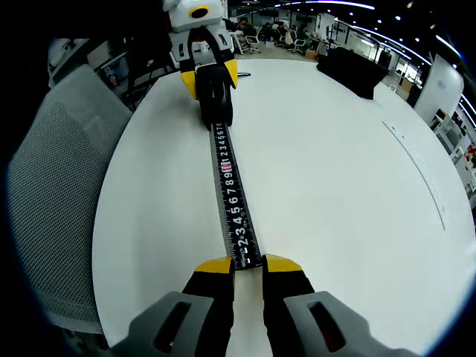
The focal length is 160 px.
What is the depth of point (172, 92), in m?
0.322
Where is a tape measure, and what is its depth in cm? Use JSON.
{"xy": [243, 249], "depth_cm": 12.2}
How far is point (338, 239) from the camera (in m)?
0.129
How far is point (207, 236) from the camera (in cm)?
13.8
